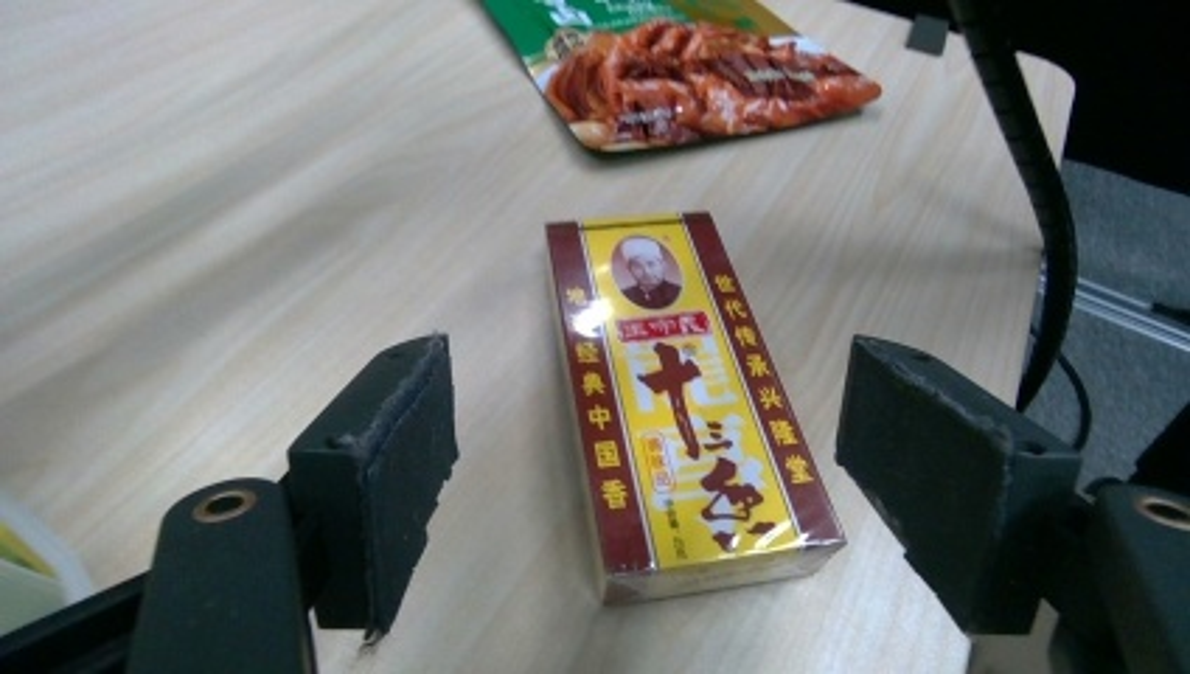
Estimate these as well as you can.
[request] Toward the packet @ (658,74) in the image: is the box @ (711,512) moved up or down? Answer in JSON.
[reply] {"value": "up"}
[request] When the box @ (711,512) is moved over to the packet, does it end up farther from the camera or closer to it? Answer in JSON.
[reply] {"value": "farther"}
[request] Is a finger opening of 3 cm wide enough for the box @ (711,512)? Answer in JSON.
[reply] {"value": false}
